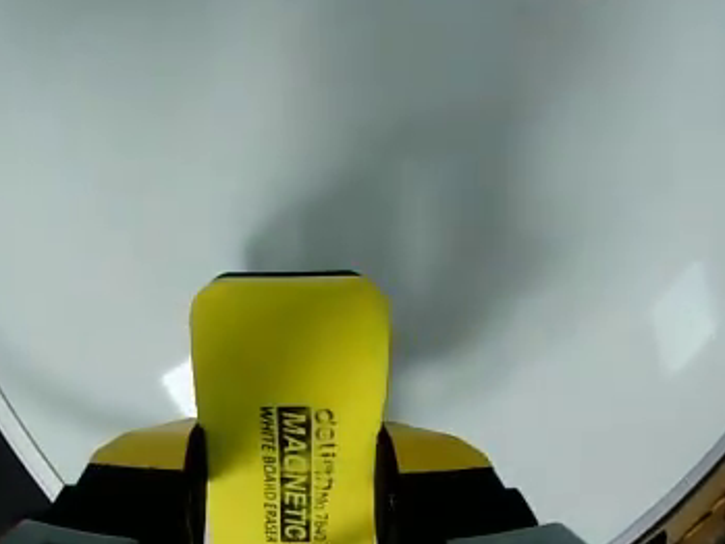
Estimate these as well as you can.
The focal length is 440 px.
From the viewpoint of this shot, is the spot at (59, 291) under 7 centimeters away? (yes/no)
no
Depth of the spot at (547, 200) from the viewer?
15.5 centimeters
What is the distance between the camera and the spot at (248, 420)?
9.4 centimeters
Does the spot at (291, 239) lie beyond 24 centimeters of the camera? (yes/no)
no
